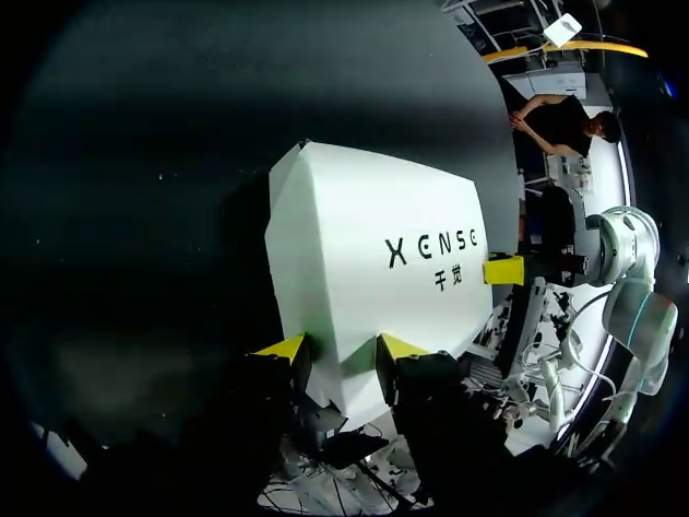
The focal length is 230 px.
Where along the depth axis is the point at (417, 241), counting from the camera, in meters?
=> ~0.134 meters.
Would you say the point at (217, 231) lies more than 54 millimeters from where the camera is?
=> Yes.
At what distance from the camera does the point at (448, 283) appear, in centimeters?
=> ~15.6 centimeters.
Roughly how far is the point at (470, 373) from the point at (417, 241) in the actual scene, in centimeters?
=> ~199.1 centimeters.
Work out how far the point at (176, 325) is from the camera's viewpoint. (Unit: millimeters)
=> ~100 millimeters.
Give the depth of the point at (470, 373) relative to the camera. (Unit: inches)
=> ~61.0 inches.
